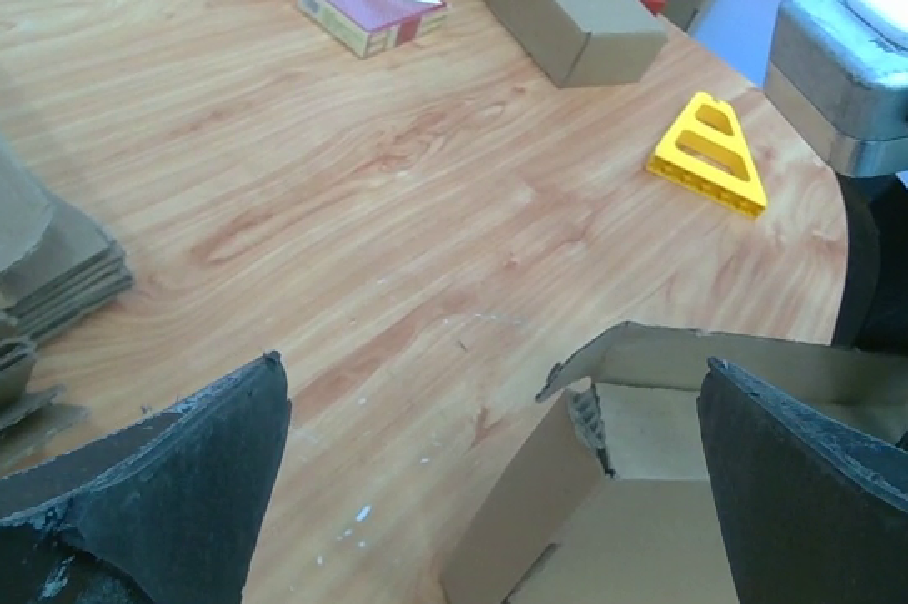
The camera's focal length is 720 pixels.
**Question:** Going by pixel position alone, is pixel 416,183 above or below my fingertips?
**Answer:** Pixel 416,183 appears above the fingertips in the frame.

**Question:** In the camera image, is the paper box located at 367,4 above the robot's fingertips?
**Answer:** Yes.

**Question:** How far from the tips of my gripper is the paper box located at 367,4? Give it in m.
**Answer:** That's about 0.434 metres.

